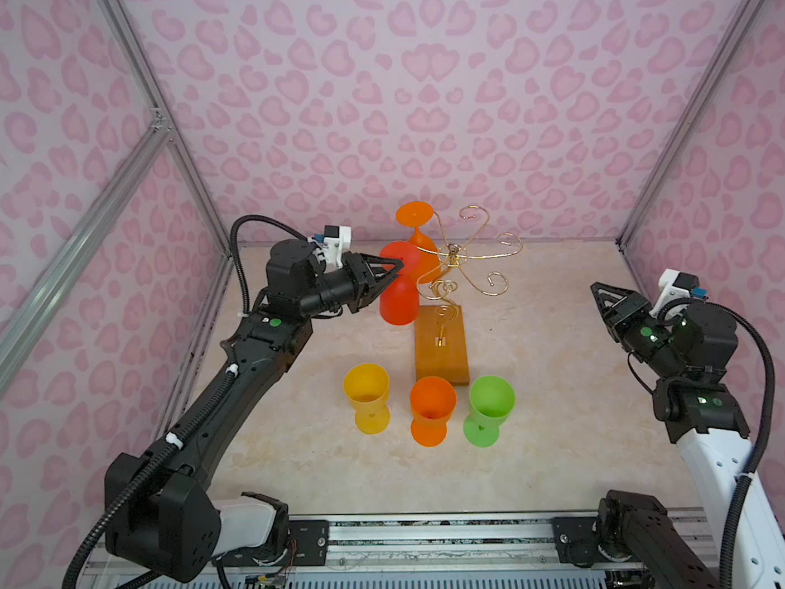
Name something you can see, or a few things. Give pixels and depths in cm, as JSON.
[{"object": "yellow wine glass", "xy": [367, 385], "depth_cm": 83.3}, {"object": "gold wire glass rack", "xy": [455, 254], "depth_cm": 76.5}]
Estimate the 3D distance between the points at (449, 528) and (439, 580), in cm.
8.1
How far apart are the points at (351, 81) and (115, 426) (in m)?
0.85
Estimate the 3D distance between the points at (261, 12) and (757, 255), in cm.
107.8
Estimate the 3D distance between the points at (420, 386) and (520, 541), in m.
0.34
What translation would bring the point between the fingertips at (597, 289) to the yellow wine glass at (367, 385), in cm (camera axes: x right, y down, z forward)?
-41.2, 19.4, 10.1
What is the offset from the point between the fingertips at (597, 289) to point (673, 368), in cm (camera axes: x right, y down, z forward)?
3.4, 10.5, -15.3
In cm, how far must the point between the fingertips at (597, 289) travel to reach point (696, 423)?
27.7
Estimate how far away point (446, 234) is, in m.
1.25
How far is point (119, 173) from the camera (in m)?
0.81
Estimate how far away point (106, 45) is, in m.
0.78
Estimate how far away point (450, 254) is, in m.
0.77
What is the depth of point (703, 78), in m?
0.90
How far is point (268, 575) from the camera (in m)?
0.71
